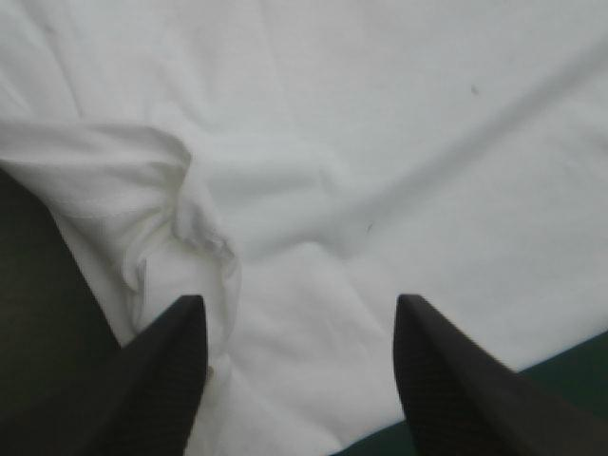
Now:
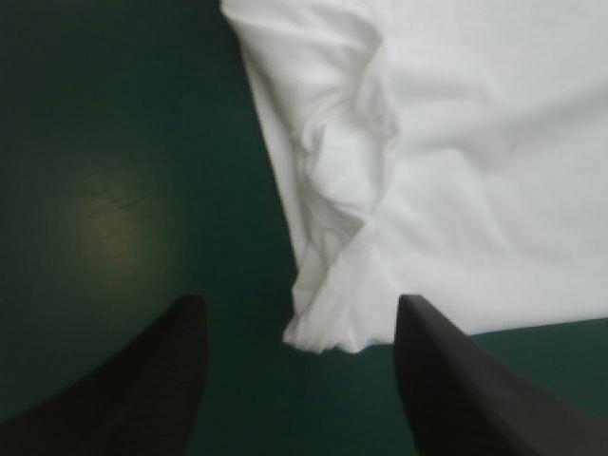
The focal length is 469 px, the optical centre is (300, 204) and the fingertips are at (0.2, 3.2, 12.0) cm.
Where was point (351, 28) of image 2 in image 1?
[155, 141]
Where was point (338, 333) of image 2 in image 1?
out of view
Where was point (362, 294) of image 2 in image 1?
[229, 442]
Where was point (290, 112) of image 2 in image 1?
[102, 246]
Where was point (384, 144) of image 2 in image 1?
[221, 270]
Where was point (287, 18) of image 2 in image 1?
[71, 148]
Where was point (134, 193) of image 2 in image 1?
out of view
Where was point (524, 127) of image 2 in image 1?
[378, 205]
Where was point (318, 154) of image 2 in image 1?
[145, 293]
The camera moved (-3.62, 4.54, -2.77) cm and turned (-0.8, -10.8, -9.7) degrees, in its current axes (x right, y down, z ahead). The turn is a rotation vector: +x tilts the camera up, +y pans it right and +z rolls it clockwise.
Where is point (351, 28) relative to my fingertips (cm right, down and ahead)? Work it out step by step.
Match in image 1: (155, 141)
Lens distortion: small
Without the rotation = (155, 141) rotated by (0.8, 10.8, 9.7) degrees = (260, 121)
Parallax in y = 121 - 28 = 93 px
Pixels from centre = 121 - 204 = -83 px
Depth = (focal length · move down - pixels from centre · move ahead) / parallax = (469 · 4.54 - (-83) · (-2.77)) / 93 = (2129.26 - 229.91) / 93 = 1899.35 / 93 = 20.4 cm
Right of the camera = (x - centre x) · depth / focal length = (351 - 300) · 20.4 / 469 = 2.2 cm
Down from the camera = (y - centre y) · depth / focal length = (28 - 204) · 20.4 / 469 = -7.7 cm
From the fingertips = (right, down, depth) - fingertips = (2.2, -7.7, 20.4) - (0.2, 3.2, 12.0) = (2.0, -10.9, 8.4) cm
Would the fingertips close on that exact spot? no
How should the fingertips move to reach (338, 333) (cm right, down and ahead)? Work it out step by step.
Match in image 1: out of view, so can't triangulate
Depth by eye ≈ 22.3 cm
Right of the camera = (x - centre x) · depth / focal length = (338 - 300) · 22.3 / 469 = 1.8 cm
Down from the camera = (y - centre y) · depth / focal length = (333 - 204) · 22.3 / 469 = 6.1 cm
From the fingertips = (right, down, depth) - fingertips = (1.8, 6.1, 22.3) - (0.2, 3.2, 12.0) = (1.6, 2.9, 10.3) cm
Would the fingertips close on that exact spot? no
